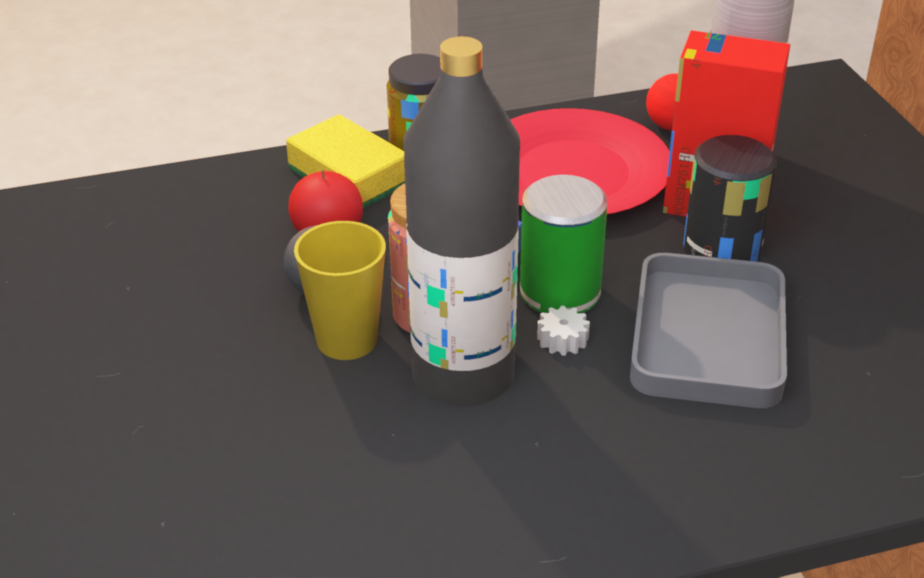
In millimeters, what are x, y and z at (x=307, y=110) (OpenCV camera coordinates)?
(-366, -422, 3129)

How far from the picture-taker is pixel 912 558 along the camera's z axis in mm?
1706

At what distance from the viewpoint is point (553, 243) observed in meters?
1.136

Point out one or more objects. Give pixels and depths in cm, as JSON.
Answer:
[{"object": "can", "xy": [729, 198], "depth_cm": 118.5}, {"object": "tray", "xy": [710, 331], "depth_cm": 117.0}]

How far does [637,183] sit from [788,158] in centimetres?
17.7

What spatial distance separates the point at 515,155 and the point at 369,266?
177 millimetres

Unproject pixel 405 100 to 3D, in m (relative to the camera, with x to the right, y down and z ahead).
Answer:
(-0.057, -0.188, 1.322)

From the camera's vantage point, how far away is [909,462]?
3.436ft

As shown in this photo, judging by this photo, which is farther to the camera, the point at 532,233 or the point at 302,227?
the point at 302,227

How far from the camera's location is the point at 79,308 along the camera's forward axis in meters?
1.205

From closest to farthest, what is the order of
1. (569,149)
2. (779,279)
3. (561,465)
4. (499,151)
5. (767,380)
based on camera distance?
(499,151), (561,465), (767,380), (779,279), (569,149)

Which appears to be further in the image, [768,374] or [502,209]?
[768,374]

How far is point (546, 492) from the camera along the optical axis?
3.362ft

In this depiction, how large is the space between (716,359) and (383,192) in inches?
15.42

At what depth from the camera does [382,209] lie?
1.324 metres

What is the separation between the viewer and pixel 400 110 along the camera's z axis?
1333 millimetres

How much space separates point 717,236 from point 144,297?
53.0cm

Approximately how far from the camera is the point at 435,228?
0.993 m
